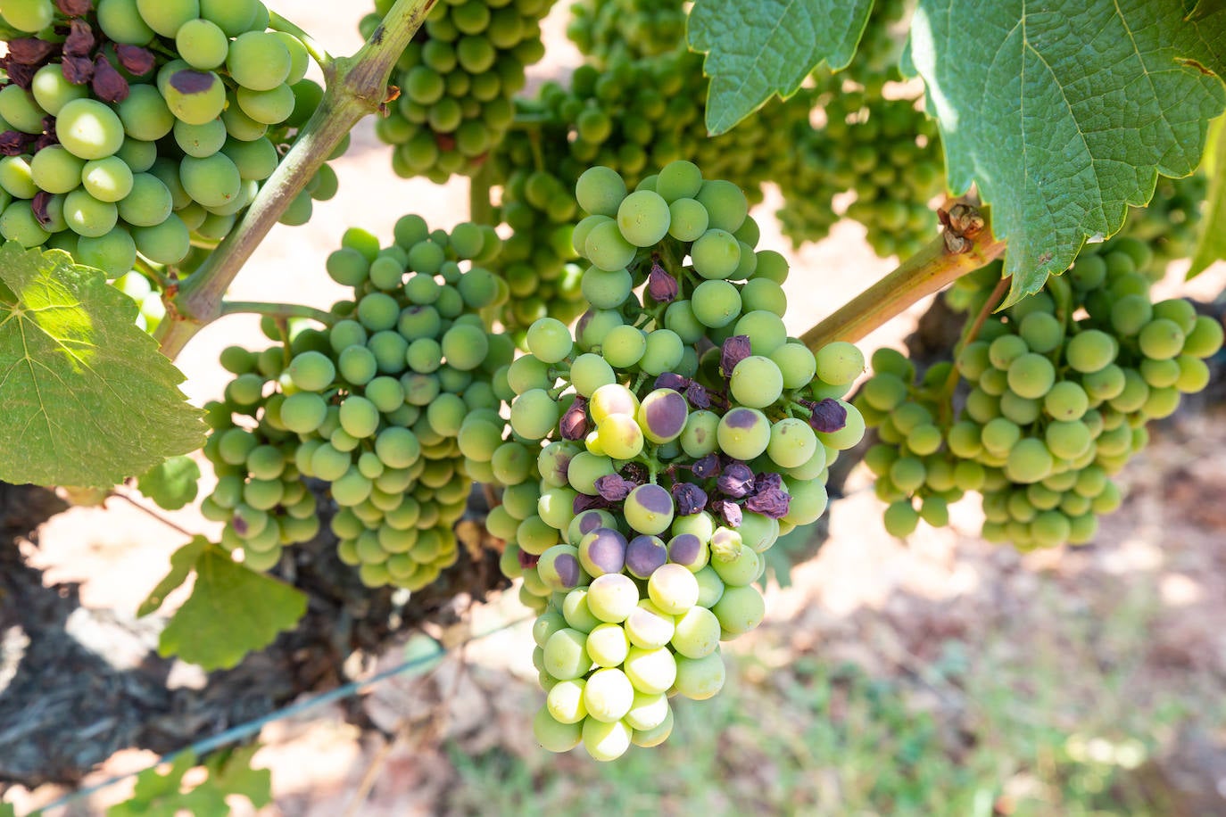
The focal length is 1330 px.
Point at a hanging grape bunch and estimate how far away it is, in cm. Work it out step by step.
Location: (656, 455)
Opposite edges: (602, 758), (695, 166)
Span in the image = sqrt((695 - 602)^2 + (758 - 166)^2) = 599 px
Actual span: about 16.0 cm
Depth = focal length * actual span / span in the image = 1330 * 16.0 / 599 = 35.5 cm
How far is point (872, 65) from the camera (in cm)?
67.2
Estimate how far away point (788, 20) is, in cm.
35.6
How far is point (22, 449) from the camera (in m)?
0.377
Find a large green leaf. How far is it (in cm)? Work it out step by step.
Location: (227, 611)
Opposite edges: (162, 631), (303, 593)
Span in the image = sqrt((303 - 162)^2 + (631 - 593)^2) = 146 px
Actual span: about 5.8 cm
Depth = focal length * actual span / span in the image = 1330 * 5.8 / 146 = 52.8 cm
